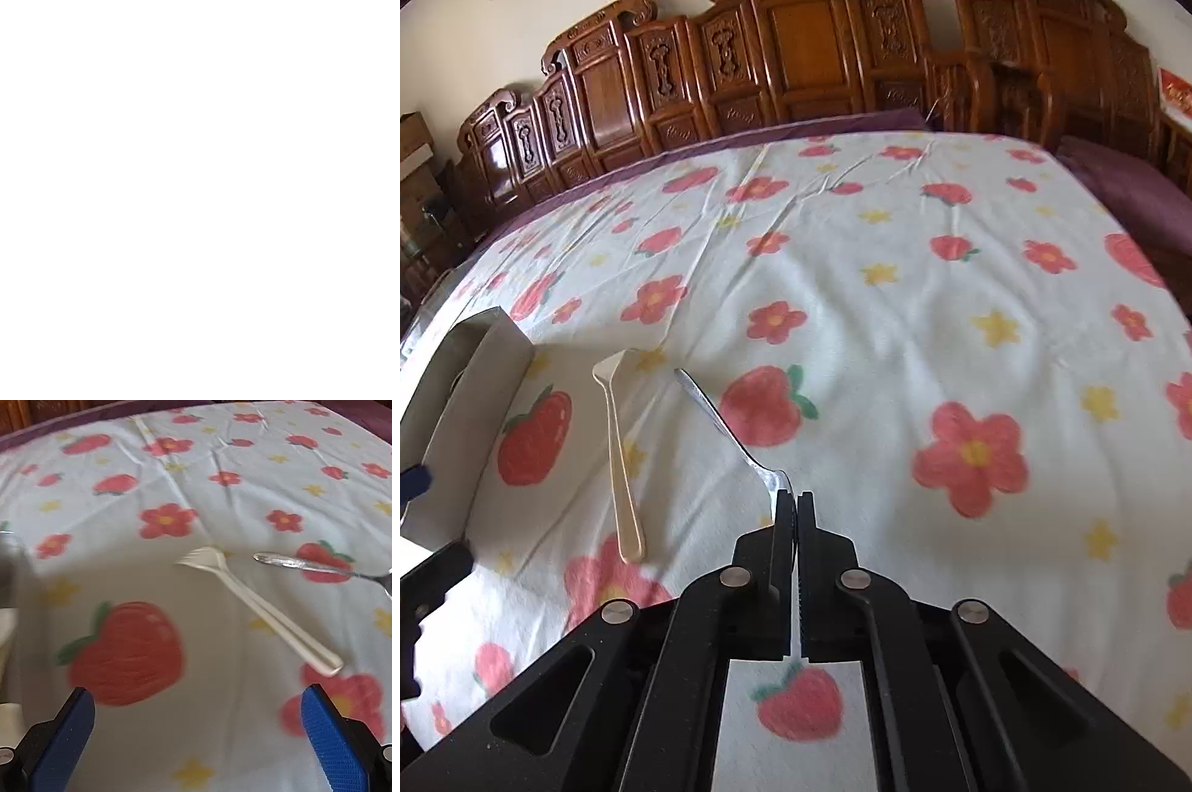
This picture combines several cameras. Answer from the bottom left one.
Find the distance between the cream plastic fork at (262, 610) and the spoon at (330, 568). [centimeters] Roughly is fine. Leave out the unit.
Answer:
7
Measure how far the spot at (49, 749) and the spot at (349, 606) are from each other. [centimeters] Roughly is fine. Leave out the unit.
Answer:
21
How far from the camera would you say the cream plastic fork at (262, 610) is? [centimeters] Roughly is fine. Leave out the unit.
Answer:
22
Where along the depth axis is the spoon at (330, 568), counting from the camera? [centimeters] Roughly is fine. Leave out the unit.
Answer:
24
